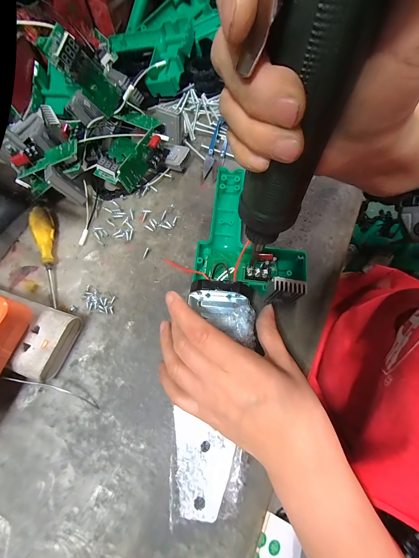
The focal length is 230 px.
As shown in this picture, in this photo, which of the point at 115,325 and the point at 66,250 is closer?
the point at 115,325

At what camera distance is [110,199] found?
30.6 centimetres

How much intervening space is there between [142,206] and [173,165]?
7.1cm

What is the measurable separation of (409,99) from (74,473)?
0.34 metres

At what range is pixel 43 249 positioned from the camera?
0.26 m

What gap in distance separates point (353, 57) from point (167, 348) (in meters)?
0.20

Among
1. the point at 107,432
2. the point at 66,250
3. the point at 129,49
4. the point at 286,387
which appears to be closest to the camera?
the point at 286,387

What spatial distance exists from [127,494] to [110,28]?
68.1 centimetres

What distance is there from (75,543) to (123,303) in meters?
0.20

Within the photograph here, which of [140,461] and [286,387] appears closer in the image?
[286,387]

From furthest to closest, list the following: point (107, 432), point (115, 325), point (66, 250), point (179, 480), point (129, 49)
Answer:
point (129, 49), point (66, 250), point (115, 325), point (107, 432), point (179, 480)

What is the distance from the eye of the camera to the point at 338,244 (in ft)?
0.92

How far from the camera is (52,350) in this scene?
21.1 cm

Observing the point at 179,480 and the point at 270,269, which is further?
the point at 270,269

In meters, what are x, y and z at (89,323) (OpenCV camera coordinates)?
(-0.129, 0.048, 0.247)

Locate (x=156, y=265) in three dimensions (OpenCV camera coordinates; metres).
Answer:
(-0.063, -0.016, 0.273)

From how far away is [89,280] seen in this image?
26.6 centimetres

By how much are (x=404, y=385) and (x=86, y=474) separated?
0.28 m

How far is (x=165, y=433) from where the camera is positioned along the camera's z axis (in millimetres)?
207

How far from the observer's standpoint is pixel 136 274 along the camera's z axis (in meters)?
0.27

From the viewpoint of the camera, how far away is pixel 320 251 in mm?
277

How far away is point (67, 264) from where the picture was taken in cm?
27.3

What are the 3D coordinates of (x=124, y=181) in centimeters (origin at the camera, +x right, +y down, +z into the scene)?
(-10.5, -12.0, 28.3)
